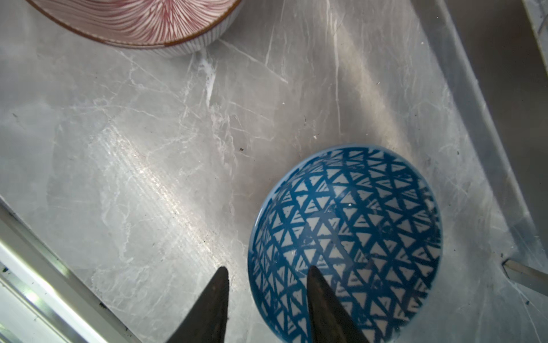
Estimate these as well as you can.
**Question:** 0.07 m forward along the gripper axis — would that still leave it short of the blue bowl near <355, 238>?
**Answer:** no

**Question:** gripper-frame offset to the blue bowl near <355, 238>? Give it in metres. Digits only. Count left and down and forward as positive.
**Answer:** (-0.067, 0.024, 0.048)

